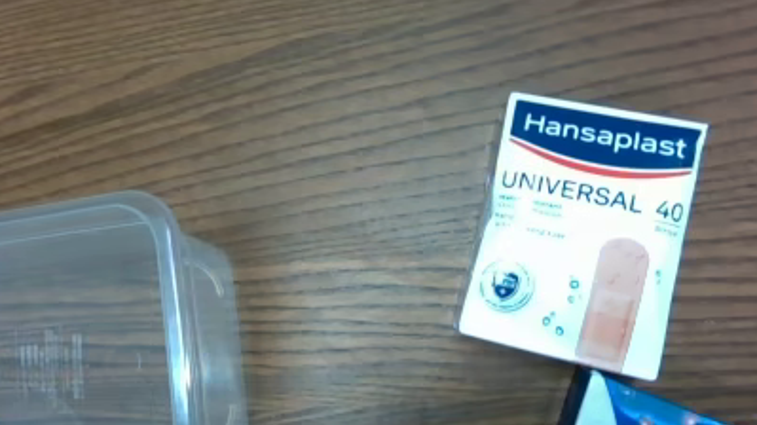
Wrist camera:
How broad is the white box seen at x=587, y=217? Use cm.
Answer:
7.6 cm
